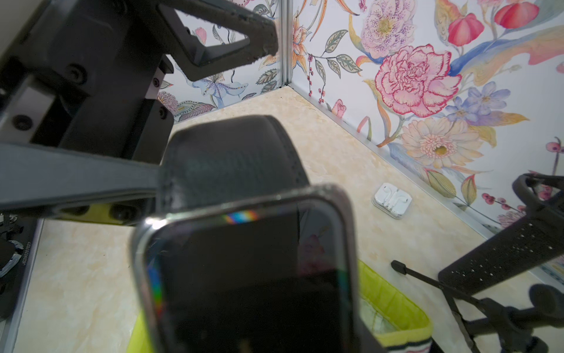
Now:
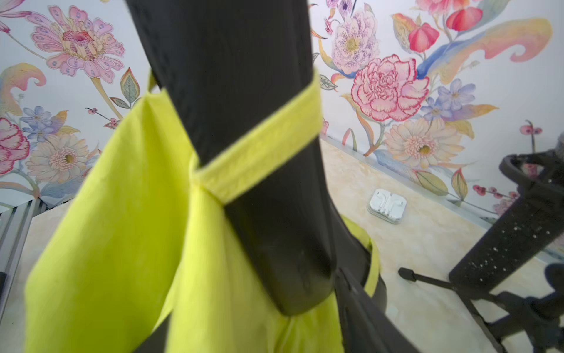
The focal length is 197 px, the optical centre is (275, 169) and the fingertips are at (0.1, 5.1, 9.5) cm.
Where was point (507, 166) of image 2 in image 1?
[520, 185]
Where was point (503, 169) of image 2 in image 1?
[516, 188]
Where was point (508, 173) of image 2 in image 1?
[519, 193]
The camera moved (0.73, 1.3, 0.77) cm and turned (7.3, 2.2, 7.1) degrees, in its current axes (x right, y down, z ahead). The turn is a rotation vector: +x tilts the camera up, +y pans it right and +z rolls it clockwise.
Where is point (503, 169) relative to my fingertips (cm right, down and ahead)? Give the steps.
Same point in image 1: (516, 188)
Lens distortion: small, but non-square pixels can throw off triangulation
Depth by eye ≈ 20.5 cm
Right of the camera = (x - centre x) · depth / focal length = (503 - 275) · 20.5 / 197 = 23.7 cm
Down from the camera = (y - centre y) · depth / focal length = (169 - 169) · 20.5 / 197 = 0.0 cm
From the fingertips = (right, down, depth) - fingertips = (23.7, 0.0, 20.5) - (0.1, 5.1, 9.5) = (23.6, -5.1, 11.0) cm
Between the fingers? no
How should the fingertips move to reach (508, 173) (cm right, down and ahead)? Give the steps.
Same point in image 1: (519, 193)
Lens distortion: small, but non-square pixels can throw off triangulation
Depth by eye ≈ 20.1 cm
Right of the camera = (x - centre x) · depth / focal length = (508 - 275) · 20.1 / 197 = 23.8 cm
Down from the camera = (y - centre y) · depth / focal length = (173 - 169) · 20.1 / 197 = 0.4 cm
From the fingertips = (right, down, depth) - fingertips = (23.8, 0.4, 20.1) - (0.1, 5.1, 9.5) = (23.7, -4.7, 10.6) cm
Between the fingers? no
